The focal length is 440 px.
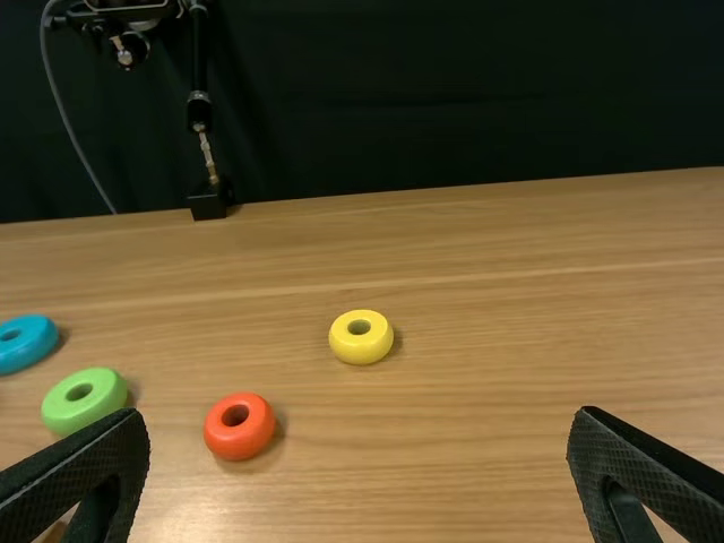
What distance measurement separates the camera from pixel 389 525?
0.741ft

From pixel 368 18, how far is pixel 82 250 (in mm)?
484

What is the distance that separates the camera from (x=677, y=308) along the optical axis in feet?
1.134

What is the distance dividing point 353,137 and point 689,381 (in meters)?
0.531

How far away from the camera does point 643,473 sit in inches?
2.73

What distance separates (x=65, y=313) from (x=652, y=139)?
0.803 m

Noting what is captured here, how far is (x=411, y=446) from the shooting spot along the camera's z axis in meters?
0.264

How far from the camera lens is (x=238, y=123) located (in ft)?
2.220

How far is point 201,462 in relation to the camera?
0.886 ft

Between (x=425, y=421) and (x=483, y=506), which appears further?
(x=425, y=421)

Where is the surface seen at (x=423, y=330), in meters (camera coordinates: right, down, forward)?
(0.055, 0.046, 0.355)

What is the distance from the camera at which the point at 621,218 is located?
480 millimetres

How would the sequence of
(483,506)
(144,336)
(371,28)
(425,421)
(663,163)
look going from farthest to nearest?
(663,163) → (371,28) → (144,336) → (425,421) → (483,506)

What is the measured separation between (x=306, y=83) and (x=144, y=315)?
411mm

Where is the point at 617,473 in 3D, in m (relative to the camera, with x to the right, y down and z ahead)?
(0.046, 0.035, 0.076)

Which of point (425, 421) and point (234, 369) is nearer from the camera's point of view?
point (425, 421)

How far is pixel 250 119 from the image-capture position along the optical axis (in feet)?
2.203

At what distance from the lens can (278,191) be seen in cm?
73.0

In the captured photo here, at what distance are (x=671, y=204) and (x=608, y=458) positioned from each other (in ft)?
1.760

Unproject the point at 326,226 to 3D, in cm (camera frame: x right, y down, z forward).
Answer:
(-3.5, -5.7, 53.7)

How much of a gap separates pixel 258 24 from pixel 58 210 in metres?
0.476

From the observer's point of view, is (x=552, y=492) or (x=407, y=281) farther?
(x=407, y=281)

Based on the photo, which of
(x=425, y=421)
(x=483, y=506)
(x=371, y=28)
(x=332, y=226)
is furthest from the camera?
(x=371, y=28)
